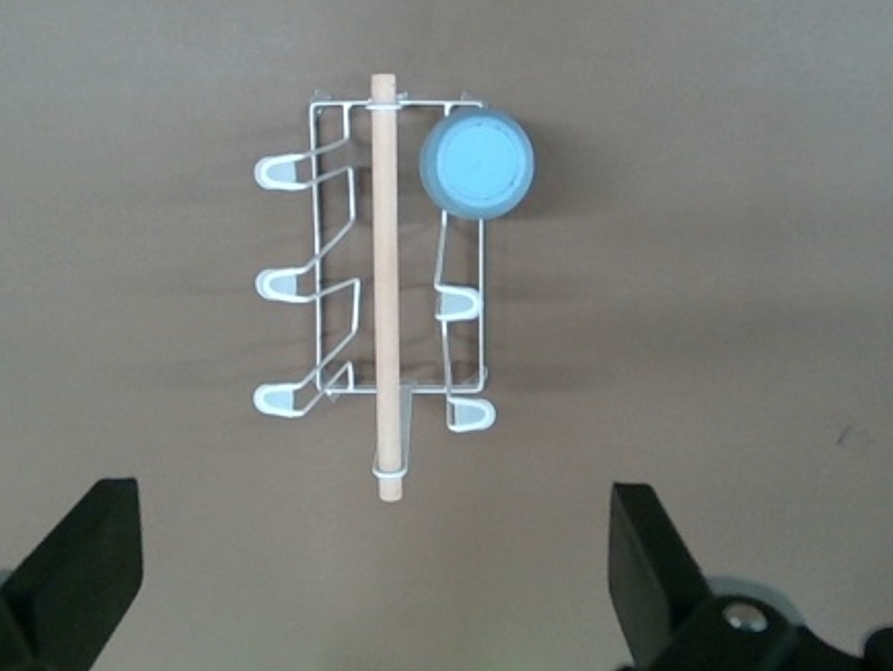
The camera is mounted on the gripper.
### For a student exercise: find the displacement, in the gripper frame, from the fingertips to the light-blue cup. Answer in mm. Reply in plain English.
For the tool tip to get to the light-blue cup, move it 39 millimeters to the right, 71 millimeters up and 305 millimeters forward.

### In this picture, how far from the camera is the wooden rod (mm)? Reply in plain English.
Relative to the camera, the wooden rod sits at a depth of 442 millimeters.

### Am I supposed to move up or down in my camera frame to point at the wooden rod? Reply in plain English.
Per the wrist feed, pointing the jaws at the wooden rod needs a move up.

